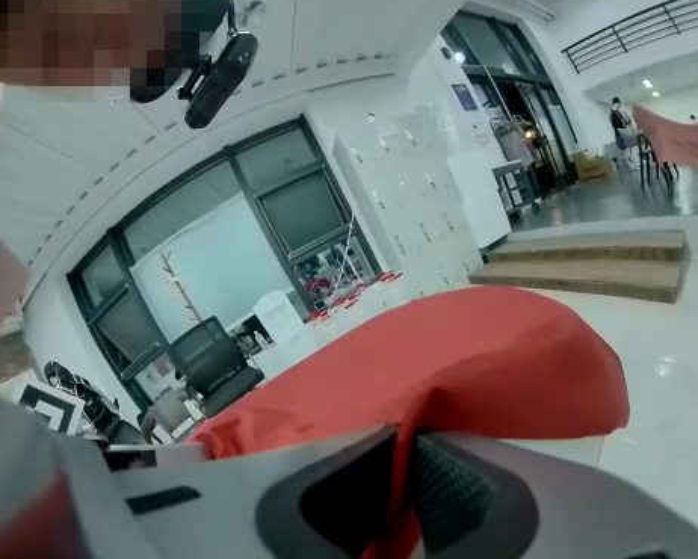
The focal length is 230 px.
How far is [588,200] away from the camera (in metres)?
1.77

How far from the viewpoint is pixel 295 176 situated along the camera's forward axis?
8.269ft

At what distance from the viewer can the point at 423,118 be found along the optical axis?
2.01 m

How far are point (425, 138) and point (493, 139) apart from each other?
1.57 metres

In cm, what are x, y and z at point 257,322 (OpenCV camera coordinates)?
(-105.5, 47.0, 257.3)

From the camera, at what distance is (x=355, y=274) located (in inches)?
110.06

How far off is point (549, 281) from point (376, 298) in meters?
1.49

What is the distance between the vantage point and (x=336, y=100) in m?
2.32

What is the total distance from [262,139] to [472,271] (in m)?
2.80

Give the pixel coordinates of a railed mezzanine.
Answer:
(654,26)

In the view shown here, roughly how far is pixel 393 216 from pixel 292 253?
1.22 metres

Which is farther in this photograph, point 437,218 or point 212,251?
point 212,251

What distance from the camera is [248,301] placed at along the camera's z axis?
2.55 m

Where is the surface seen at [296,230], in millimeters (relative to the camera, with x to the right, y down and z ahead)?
(-597, -557, 2630)

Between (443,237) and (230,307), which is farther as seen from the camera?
(230,307)

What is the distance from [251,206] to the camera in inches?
98.79

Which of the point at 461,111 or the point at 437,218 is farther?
the point at 461,111

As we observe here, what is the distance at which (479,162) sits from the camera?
2.07m
